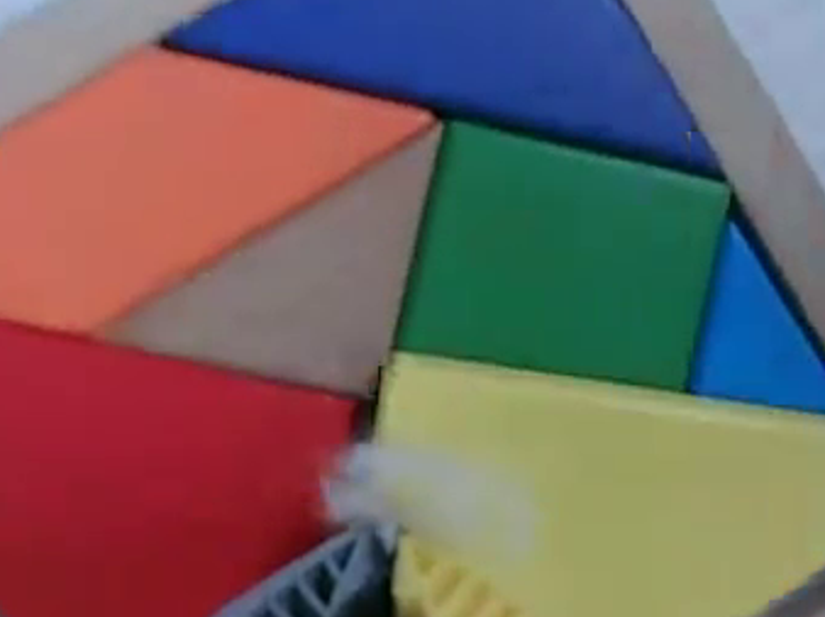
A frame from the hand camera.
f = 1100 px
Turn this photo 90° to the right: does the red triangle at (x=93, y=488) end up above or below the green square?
above
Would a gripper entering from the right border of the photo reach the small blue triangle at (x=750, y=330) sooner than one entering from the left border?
yes
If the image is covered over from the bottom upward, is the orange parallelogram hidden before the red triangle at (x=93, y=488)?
no
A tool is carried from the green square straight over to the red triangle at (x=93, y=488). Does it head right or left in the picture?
left
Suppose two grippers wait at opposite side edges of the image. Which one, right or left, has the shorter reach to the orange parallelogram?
left
